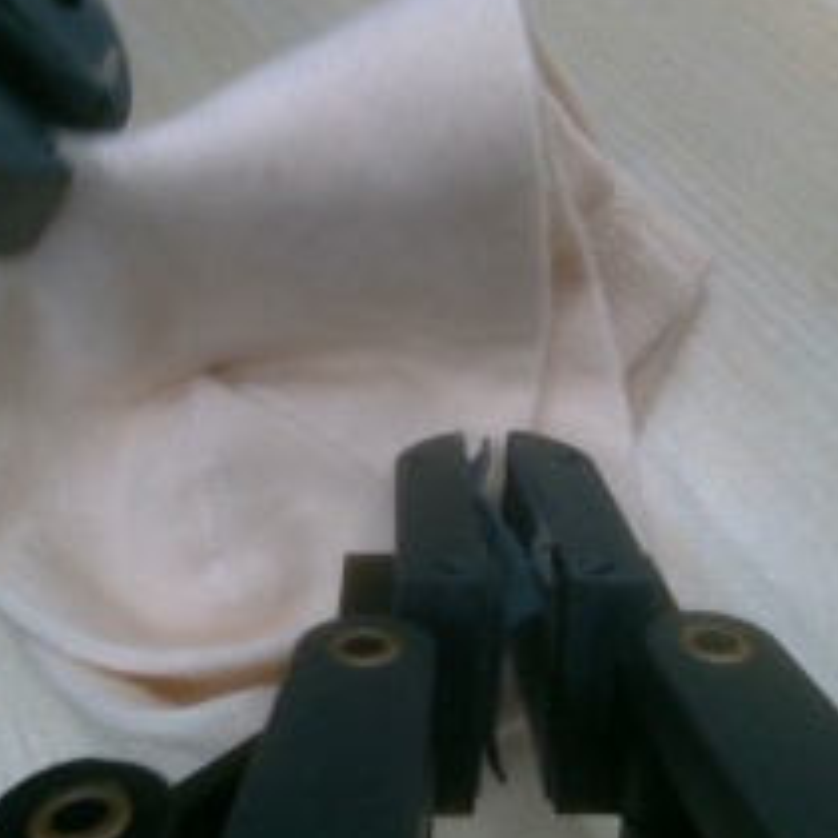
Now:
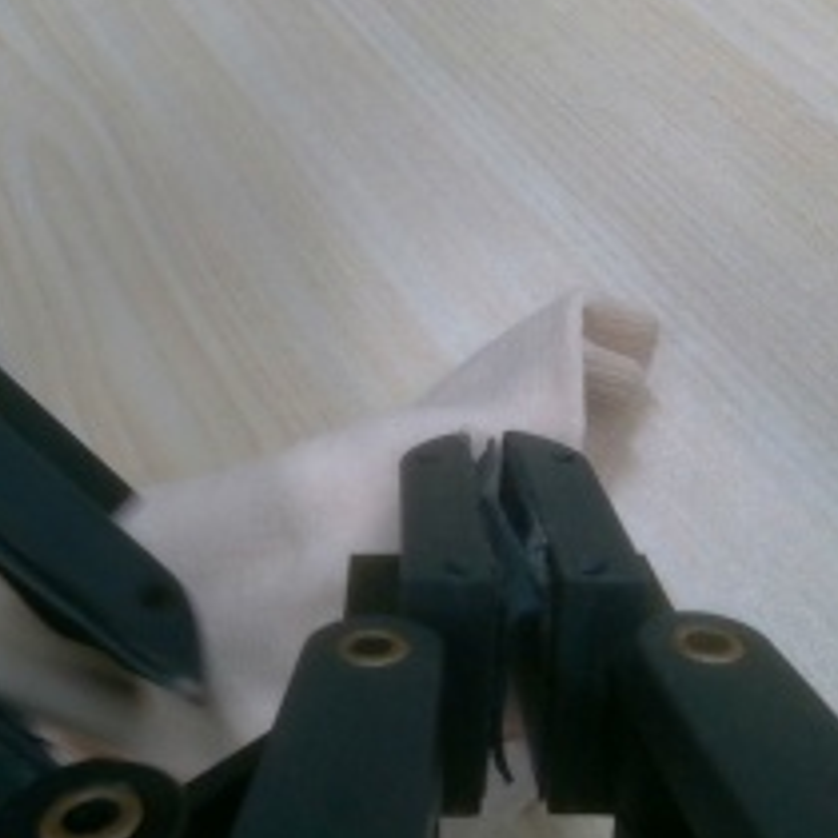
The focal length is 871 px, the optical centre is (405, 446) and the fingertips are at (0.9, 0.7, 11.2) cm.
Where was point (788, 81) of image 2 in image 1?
out of view
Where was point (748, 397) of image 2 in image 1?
[794, 321]
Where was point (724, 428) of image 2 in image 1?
[770, 355]
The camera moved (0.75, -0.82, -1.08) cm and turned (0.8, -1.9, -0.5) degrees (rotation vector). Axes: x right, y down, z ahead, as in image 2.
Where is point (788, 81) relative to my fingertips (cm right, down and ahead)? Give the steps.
Match in image 1: out of view, so can't triangulate
Depth by eye ≈ 16.0 cm
Right of the camera = (x - centre x) · depth / focal length = (788 - 405) · 16.0 / 871 = 7.0 cm
Down from the camera = (y - centre y) · depth / focal length = (81 - 446) · 16.0 / 871 = -6.7 cm
Offset = (right, down, depth) - fingertips = (7.0, -6.7, 16.0) - (0.9, 0.7, 11.2) = (6.1, -7.4, 4.8) cm
Between the fingers? no
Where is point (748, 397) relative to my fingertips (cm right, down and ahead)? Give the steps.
Match in image 1: (794, 321)
Lens distortion: small
With the camera's turn undone = (794, 321) rotated by (-0.8, 1.9, 0.5) degrees = (829, 335)
Disparity in x = 829 - 748 = 81 px
Pixels from centre = 829 - 405 = 424 px
Depth = (focal length · move right - pixels from centre · move ahead) / disparity = (871 · 0.75 - 424 · (-1.08)) / 81 = (653.25 - (-457.92)) / 81 = 1111.17 / 81 = 13.7 cm
Right of the camera = (x - centre x) · depth / focal length = (748 - 405) · 13.7 / 871 = 5.4 cm
Down from the camera = (y - centre y) · depth / focal length = (397 - 446) · 13.7 / 871 = -0.8 cm
Offset = (right, down, depth) - fingertips = (5.4, -0.8, 13.7) - (0.9, 0.7, 11.2) = (4.5, -1.5, 2.5) cm
Between the fingers? no
